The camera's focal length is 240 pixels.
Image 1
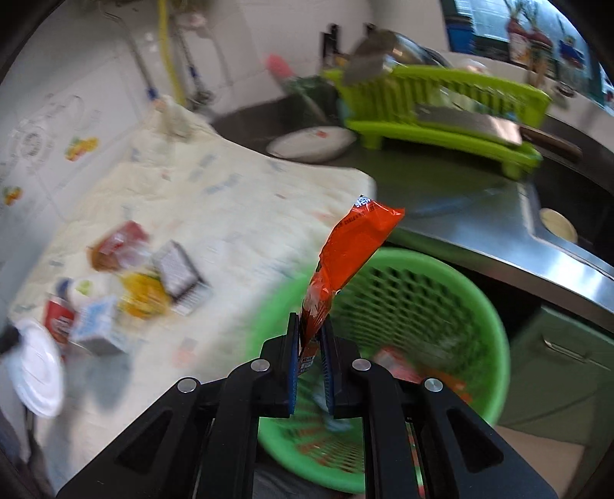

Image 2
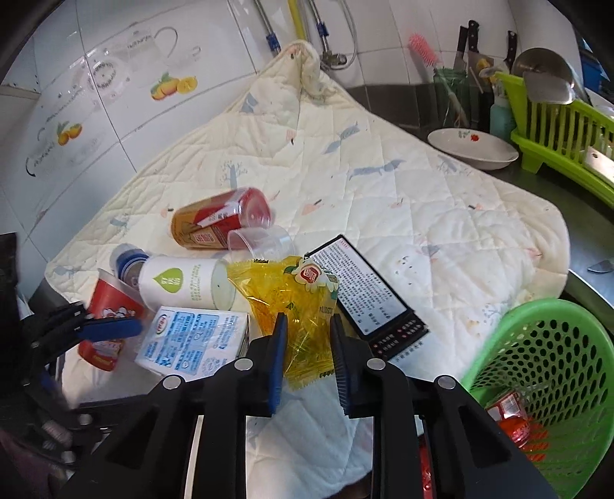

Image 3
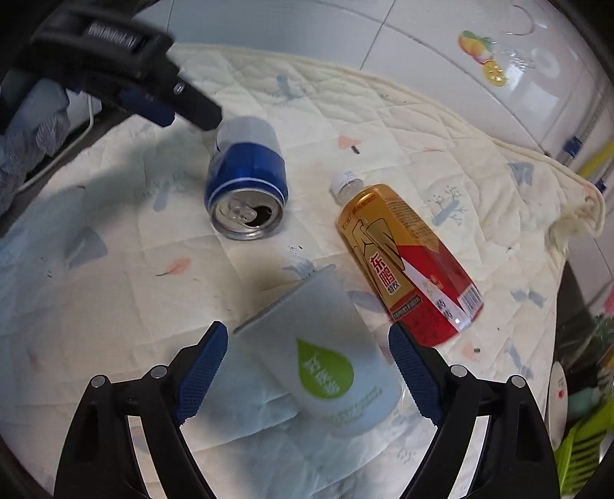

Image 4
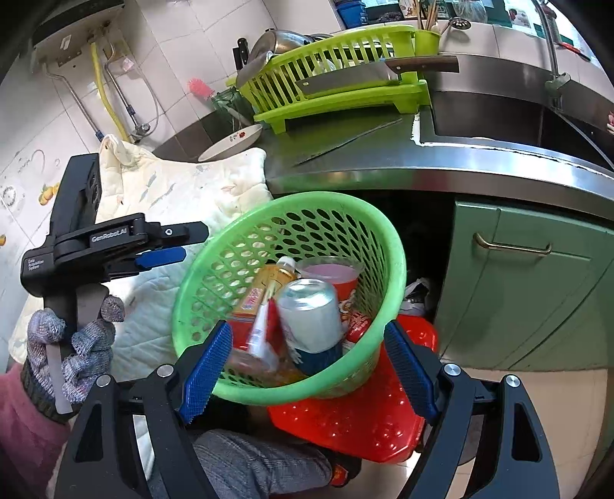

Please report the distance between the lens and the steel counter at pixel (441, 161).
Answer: 223 mm.
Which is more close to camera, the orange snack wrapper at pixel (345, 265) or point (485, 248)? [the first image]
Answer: The orange snack wrapper at pixel (345, 265).
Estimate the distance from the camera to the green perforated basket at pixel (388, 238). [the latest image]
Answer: 215 mm.
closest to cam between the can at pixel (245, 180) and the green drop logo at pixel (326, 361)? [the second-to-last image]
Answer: The green drop logo.
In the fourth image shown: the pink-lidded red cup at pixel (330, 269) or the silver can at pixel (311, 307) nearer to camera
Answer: The silver can.
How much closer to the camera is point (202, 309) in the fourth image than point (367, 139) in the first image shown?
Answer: 138 mm.
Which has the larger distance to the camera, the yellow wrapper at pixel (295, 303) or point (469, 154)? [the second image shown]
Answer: Point (469, 154).
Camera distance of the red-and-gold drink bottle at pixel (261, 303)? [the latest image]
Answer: 273 mm.
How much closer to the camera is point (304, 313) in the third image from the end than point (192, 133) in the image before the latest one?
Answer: 122 mm.
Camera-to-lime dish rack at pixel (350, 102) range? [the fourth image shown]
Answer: 375 mm.
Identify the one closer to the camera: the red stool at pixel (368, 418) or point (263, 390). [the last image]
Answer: Point (263, 390).
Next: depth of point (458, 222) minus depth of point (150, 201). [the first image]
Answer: -194 mm.
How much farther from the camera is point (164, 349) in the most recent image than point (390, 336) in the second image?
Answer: 111 mm.
